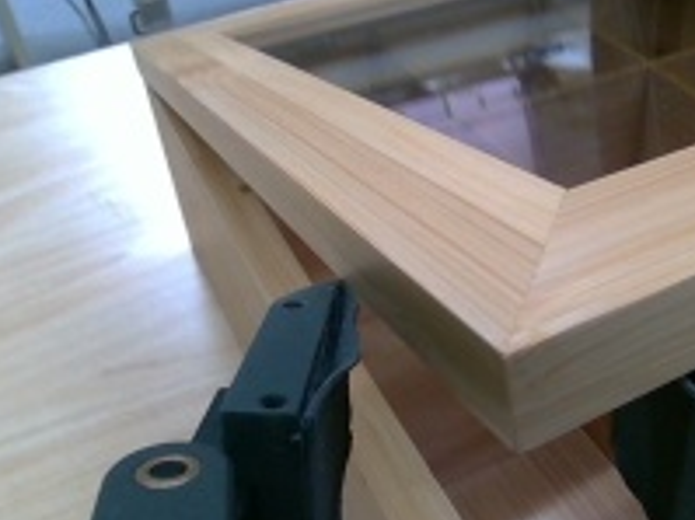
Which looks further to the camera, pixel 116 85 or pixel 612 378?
pixel 116 85

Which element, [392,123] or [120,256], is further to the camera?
[120,256]

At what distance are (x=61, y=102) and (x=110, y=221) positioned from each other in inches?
4.50

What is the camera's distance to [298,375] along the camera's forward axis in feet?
0.259

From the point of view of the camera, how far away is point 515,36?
28.8 centimetres

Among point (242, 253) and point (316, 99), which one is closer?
point (316, 99)

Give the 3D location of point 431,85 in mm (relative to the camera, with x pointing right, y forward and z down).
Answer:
(30, 270, -61)

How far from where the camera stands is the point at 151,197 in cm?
33.9

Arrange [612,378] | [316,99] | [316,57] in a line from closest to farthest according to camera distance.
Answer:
[612,378], [316,99], [316,57]

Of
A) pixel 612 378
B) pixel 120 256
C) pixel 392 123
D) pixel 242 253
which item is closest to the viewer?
pixel 612 378

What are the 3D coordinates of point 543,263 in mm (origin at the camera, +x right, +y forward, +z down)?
(22, 84, 0)

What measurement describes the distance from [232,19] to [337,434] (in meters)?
0.218

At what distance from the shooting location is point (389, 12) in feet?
0.911

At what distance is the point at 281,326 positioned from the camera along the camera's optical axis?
90 millimetres

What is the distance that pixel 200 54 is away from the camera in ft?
0.773

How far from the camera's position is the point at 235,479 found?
74 millimetres

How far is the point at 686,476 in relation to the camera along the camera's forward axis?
0.257 feet

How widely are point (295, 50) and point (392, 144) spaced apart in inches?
5.59

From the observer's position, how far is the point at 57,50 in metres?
1.935

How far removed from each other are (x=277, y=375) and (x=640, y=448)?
4.5cm

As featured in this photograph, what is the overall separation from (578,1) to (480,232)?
24.1 centimetres

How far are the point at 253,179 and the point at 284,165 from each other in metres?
0.035

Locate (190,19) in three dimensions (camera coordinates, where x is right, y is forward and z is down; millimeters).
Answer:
(-405, 2075, -630)
